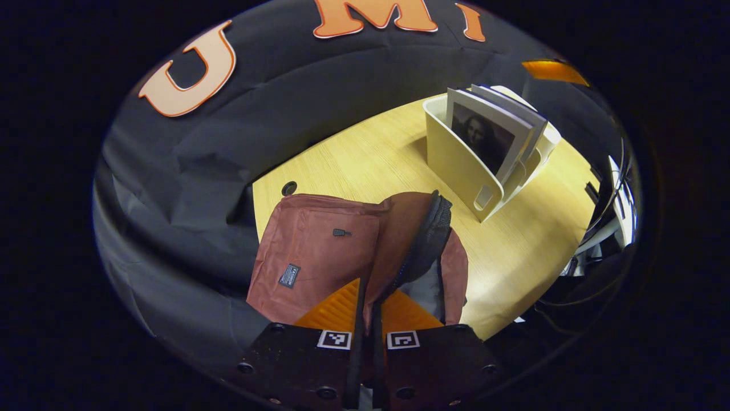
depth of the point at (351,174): 51.8cm
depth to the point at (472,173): 28.7cm
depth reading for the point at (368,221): 36.2cm
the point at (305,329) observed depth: 6.6cm
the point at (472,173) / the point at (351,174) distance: 33.1cm
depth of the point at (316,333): 6.4cm
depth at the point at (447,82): 53.0cm
